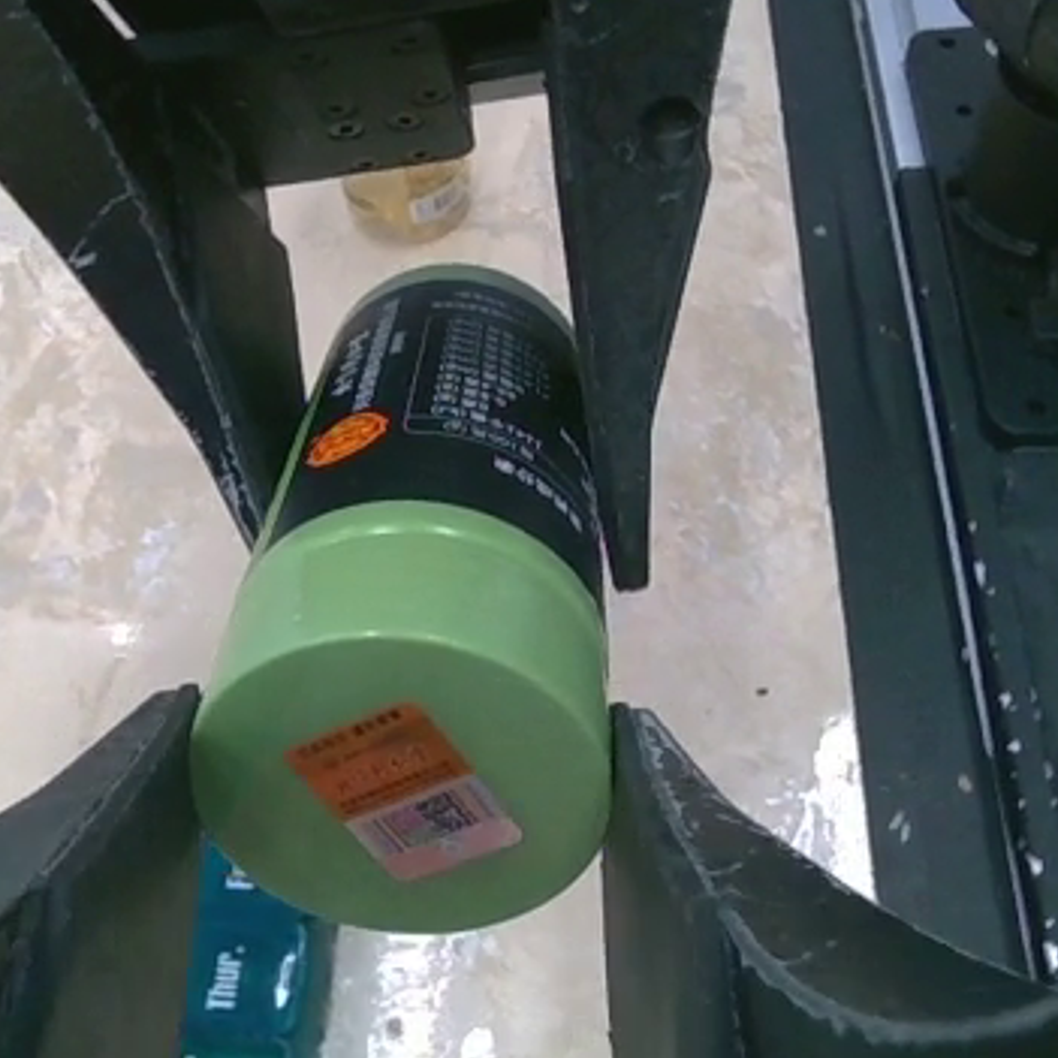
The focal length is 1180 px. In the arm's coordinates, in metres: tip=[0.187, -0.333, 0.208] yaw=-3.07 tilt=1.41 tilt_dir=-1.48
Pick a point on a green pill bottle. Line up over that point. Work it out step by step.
Green pill bottle: at (402, 743)
Going straight down, the gripper lands at: (406, 737)
Error right in the image ≈ 0.002 m
Error up in the image ≈ -0.008 m
Image right, in the arm's axes = (cos(yaw), sin(yaw)) = (cos(-3.07), sin(-3.07)) = (-0.997, -0.072)
Image up, in the arm's axes = (-sin(yaw), cos(yaw)) = (0.072, -0.997)
Move = error right × image right + error up × image up = 0.002 × (-0.997, -0.072) + (-0.008) × (0.072, -0.997) = (-0.003, 0.008) m
New position = tip + move = (0.187, -0.333) + (-0.003, 0.008) = (0.184, -0.325) m
Distance to move = √((-0.003)² + 0.008²) = 0.009 m
Lined up before the move (within 0.02 m)? 0.009 < 0.02, so yes
